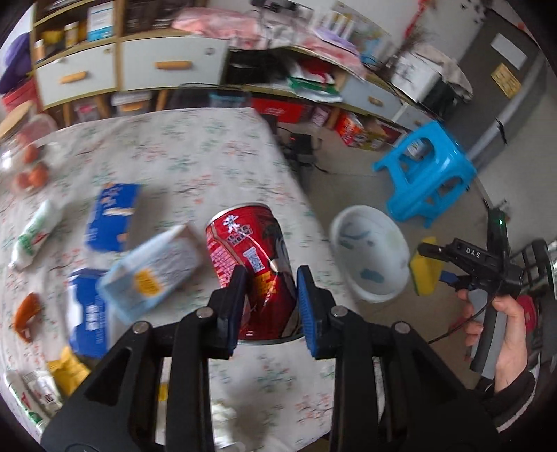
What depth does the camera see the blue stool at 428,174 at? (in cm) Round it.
approx. 74 centimeters
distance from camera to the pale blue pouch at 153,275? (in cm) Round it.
approx. 18 centimeters
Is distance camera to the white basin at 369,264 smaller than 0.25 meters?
nope
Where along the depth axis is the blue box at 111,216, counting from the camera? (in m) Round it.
approx. 0.20 meters
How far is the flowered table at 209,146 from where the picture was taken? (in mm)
approx. 337 millimeters
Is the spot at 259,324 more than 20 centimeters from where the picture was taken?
nope
